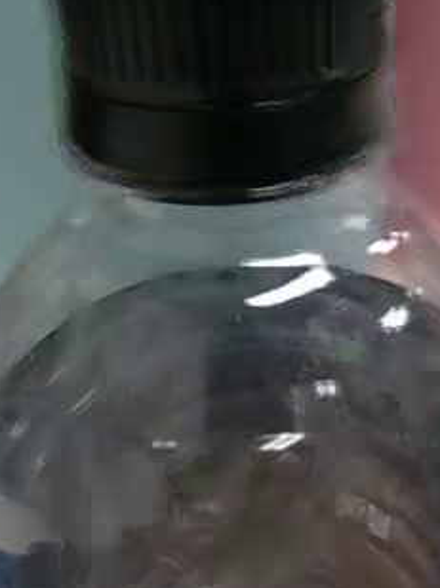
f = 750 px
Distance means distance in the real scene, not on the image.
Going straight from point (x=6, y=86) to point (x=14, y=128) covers 1 cm.
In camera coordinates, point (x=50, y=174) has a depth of 16 cm.
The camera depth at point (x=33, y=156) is 16 cm.
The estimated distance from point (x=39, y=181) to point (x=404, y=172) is 18 cm.
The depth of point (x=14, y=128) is 15 cm.
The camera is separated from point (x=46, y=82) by 14 cm.
